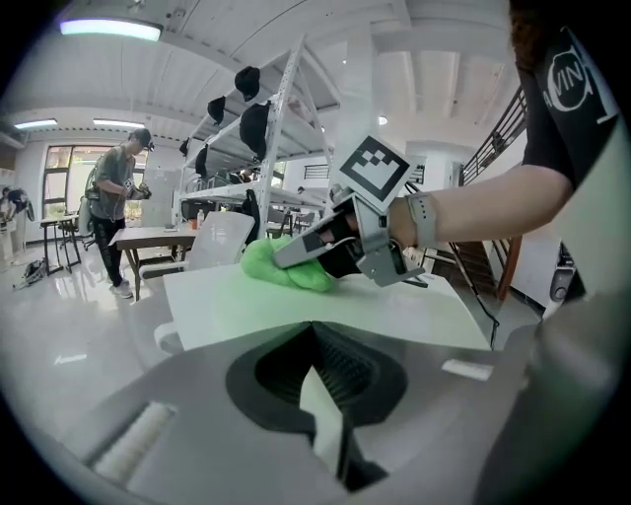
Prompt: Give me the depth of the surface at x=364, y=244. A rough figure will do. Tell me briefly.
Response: Maybe 14 centimetres.

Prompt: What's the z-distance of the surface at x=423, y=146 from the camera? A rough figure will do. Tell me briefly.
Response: It's roughly 446 centimetres from the lens.

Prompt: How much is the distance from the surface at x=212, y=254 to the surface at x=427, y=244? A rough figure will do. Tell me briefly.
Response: roughly 74 centimetres

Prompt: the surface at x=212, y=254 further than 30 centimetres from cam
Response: yes

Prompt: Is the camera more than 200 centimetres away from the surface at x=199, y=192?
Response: no

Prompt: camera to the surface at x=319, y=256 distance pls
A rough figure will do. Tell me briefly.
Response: Roughly 21 centimetres.

